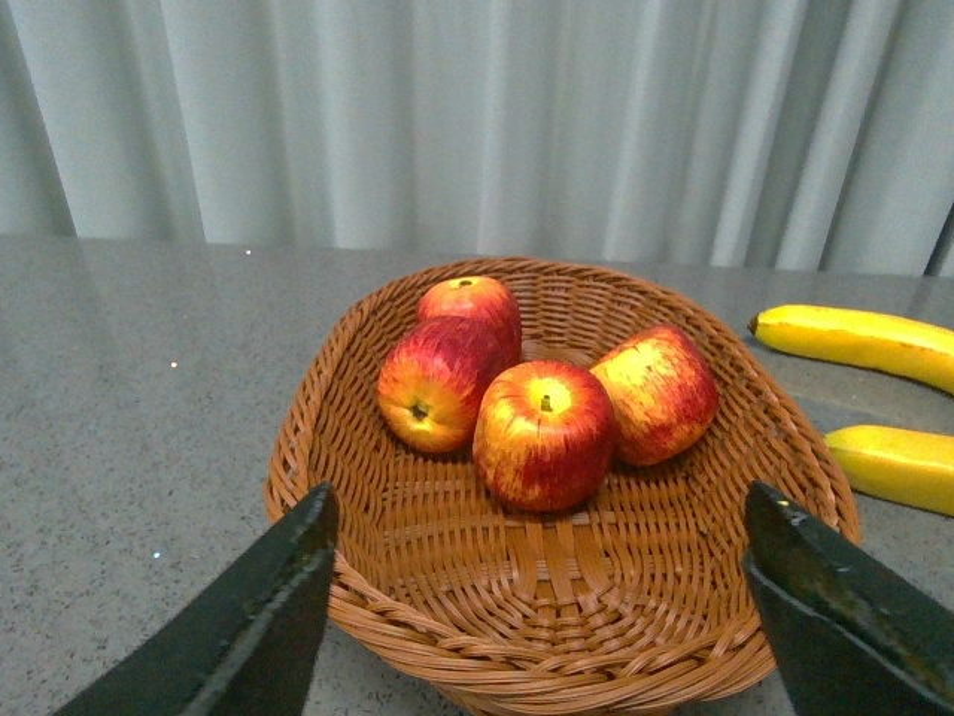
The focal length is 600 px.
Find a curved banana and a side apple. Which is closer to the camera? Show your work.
Curved banana: at (902, 346), depth ~ 43.5 cm
Side apple: at (438, 369), depth ~ 29.7 cm
Compare the depths: 29.7 < 43.5
Closer: side apple
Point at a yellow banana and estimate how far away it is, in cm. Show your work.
Location: (889, 463)
Edge pixels: (885, 498), (895, 429)
Span in the image = sqrt((895 - 885)**2 + (498 - 429)**2) = 70 px
Physical span ~ 3.8 cm
Depth = focal length * physical span / span in the image = 600 * 3.8 / 70 = 32.6 cm
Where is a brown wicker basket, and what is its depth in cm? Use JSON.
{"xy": [611, 607], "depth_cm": 24.7}
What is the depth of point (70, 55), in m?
0.58
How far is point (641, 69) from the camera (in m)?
0.57
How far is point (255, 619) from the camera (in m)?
0.07
